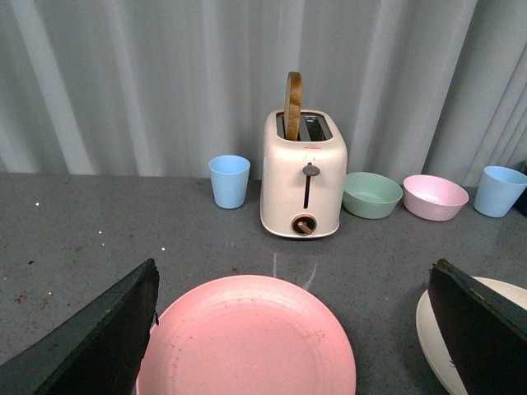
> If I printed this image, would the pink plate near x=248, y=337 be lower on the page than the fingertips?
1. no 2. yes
2
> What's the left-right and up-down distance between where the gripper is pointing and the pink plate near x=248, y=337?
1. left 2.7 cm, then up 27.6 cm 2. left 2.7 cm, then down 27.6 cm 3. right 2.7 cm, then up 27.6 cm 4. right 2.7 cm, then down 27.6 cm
2
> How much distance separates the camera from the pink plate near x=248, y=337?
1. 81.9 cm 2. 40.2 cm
2
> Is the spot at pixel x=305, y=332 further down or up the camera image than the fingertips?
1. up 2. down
2
